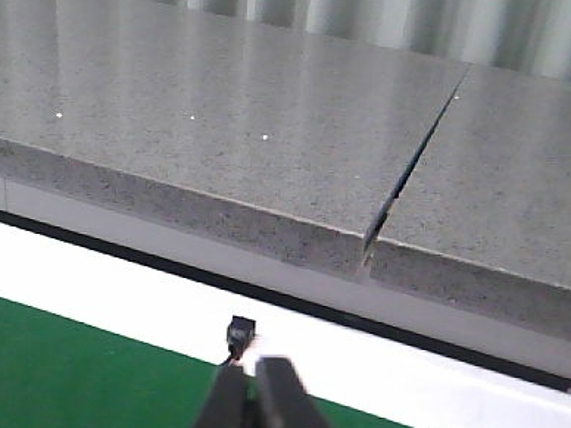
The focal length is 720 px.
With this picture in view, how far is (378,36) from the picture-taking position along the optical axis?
1.157 m

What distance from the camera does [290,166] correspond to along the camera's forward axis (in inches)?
26.60

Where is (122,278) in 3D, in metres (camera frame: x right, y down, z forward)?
(-0.147, 0.059, 0.650)

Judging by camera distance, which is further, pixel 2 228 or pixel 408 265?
pixel 2 228

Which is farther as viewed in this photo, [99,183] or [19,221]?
[19,221]

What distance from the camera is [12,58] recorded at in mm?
860

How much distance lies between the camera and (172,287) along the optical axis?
0.646 metres

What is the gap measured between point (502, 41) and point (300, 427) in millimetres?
1123

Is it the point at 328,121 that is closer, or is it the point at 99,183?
the point at 99,183

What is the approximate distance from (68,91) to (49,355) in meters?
0.418

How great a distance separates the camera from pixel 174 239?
654mm

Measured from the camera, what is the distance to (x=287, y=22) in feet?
3.964

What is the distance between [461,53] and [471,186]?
50.8 cm

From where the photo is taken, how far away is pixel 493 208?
2.135 ft

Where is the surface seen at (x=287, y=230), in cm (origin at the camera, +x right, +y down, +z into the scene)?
(0.2, 1.3, 59.3)

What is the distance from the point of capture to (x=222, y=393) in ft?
0.334

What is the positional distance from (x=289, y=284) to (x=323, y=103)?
293 millimetres

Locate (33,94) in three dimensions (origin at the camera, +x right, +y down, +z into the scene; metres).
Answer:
(-0.269, -0.127, 0.763)

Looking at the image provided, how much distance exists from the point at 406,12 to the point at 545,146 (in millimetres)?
403

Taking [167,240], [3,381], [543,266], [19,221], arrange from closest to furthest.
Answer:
[3,381] < [543,266] < [167,240] < [19,221]

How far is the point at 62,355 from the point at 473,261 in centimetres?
30.7

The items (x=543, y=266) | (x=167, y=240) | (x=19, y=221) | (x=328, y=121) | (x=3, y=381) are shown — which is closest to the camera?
(x=3, y=381)

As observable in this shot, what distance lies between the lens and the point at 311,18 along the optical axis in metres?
1.178
